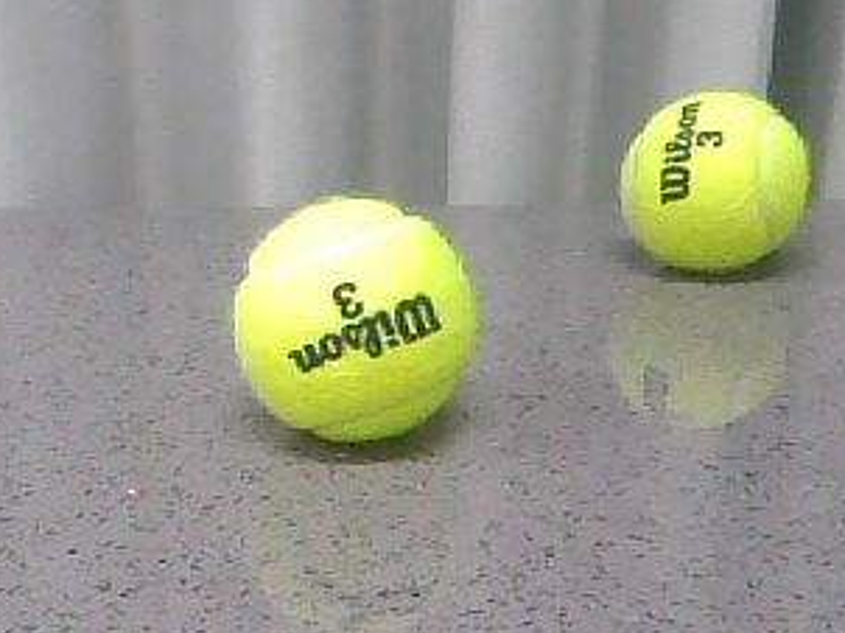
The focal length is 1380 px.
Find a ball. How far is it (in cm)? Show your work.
Position in the image: (356, 298)
Edge pixels: (246, 272), (462, 370)
Size in the image = sqrt((462 - 246)**2 + (370 - 272)**2) = 237 px
Actual size ~ 6.4 cm
Distance from the camera = focal length * actual size / size in the image = 1380 * 6.4 / 237 = 37.3 cm
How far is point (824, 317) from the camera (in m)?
0.48
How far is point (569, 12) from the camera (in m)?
0.62
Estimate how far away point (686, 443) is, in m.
0.39
